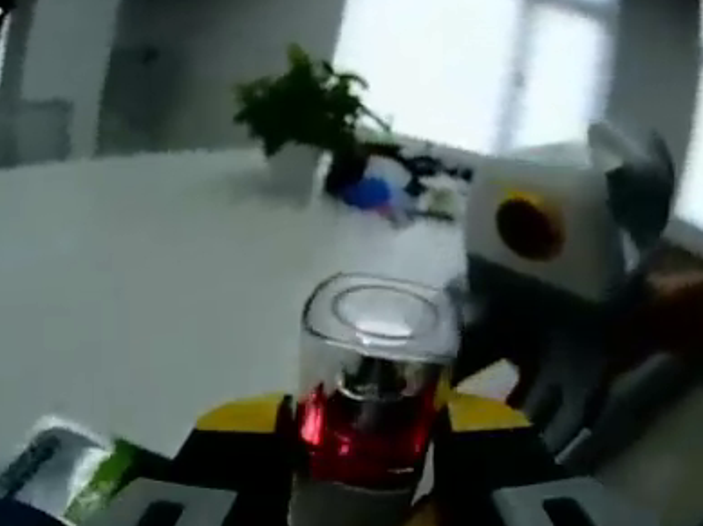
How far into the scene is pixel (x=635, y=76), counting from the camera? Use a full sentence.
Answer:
Pixel (x=635, y=76) appears at a camera distance of 161.6 centimetres.
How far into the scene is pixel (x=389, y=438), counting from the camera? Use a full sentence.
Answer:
Pixel (x=389, y=438) appears at a camera distance of 8.9 centimetres.
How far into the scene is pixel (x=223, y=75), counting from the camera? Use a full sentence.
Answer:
Pixel (x=223, y=75) appears at a camera distance of 233.6 centimetres.
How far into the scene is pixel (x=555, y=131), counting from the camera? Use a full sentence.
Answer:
Pixel (x=555, y=131) appears at a camera distance of 188.1 centimetres.
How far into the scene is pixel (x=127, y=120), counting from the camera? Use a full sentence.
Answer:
Pixel (x=127, y=120) appears at a camera distance of 263.5 centimetres.
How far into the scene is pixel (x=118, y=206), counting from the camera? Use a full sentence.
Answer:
Pixel (x=118, y=206) appears at a camera distance of 59.9 centimetres.
